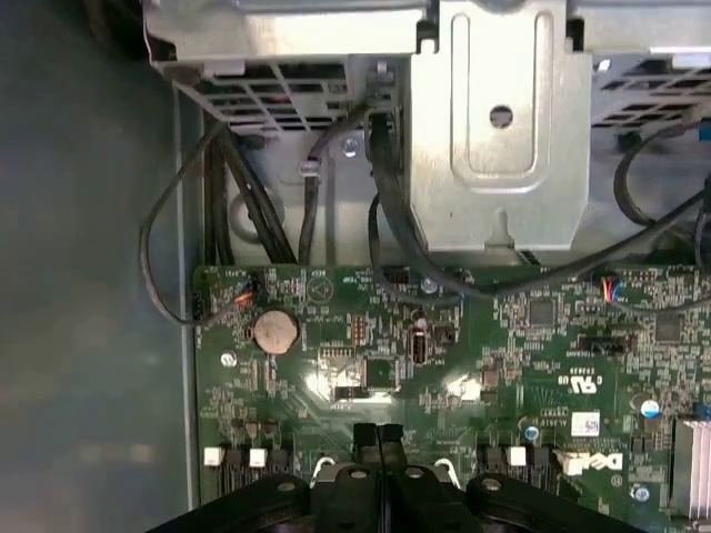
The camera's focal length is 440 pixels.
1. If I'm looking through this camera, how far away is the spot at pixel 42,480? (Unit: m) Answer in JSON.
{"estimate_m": 0.115}
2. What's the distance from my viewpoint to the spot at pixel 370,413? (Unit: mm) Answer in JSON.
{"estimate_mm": 209}
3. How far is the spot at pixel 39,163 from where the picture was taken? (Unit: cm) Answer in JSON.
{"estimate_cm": 11.4}
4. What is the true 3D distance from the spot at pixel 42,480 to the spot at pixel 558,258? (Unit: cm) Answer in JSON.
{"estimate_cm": 21.5}
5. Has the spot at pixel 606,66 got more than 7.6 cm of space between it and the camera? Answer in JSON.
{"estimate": true}
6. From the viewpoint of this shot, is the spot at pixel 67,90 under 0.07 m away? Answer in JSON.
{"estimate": false}
